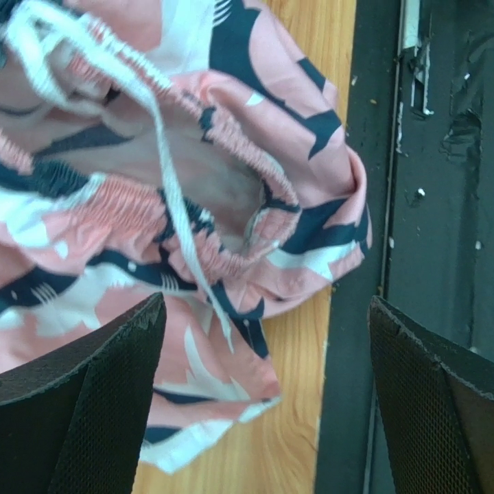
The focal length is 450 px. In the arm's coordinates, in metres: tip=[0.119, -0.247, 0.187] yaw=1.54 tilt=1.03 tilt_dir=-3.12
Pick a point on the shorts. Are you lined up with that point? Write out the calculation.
Shorts: at (132, 227)
Going straight down, the gripper lands at: (287, 316)
Offset right in the image ~ -0.063 m
Offset up in the image ~ 0.036 m
Image right, in the arm's axes = (cos(yaw), sin(yaw)) = (cos(1.54), sin(1.54)) = (0.031, 1.000)
Image up, in the arm's axes = (-sin(yaw), cos(yaw)) = (-1.000, 0.031)
Move = offset right * image right + offset up * image up = -0.063 * (0.031, 1.000) + 0.036 * (-1.000, 0.031) = (-0.038, -0.062) m
Goal = tip + move = (0.119, -0.247) + (-0.038, -0.062) = (0.081, -0.309) m
Distance to move = sqrt((-0.038)**2 + (-0.062)**2) = 0.073 m
Lined up (within 0.02 m)? 0.073 >= 0.02, so no
